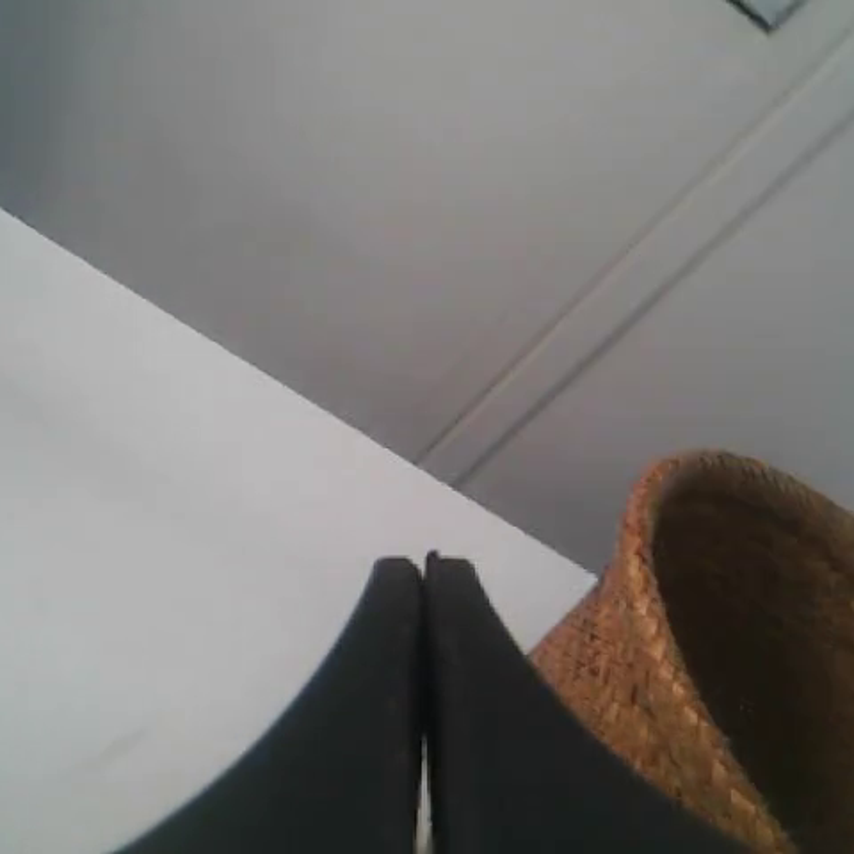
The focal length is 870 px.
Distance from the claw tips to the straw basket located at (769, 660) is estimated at 17.2 inches.
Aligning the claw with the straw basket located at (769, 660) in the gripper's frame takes 7.8 inches to the right and 9.5 inches down.
